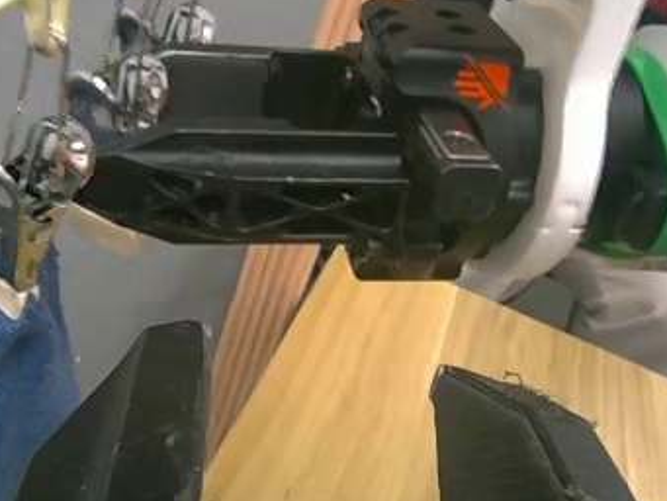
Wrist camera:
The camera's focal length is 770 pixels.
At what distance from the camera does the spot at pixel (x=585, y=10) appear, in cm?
approx. 15.4 cm

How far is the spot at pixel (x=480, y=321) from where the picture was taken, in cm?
approx. 56.6 cm

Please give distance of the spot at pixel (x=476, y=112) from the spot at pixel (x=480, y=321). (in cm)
approx. 42.5 cm

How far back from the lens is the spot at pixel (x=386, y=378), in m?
approx. 0.502 m

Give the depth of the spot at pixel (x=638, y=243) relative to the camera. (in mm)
approx. 173 mm

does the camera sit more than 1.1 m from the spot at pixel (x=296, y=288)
no

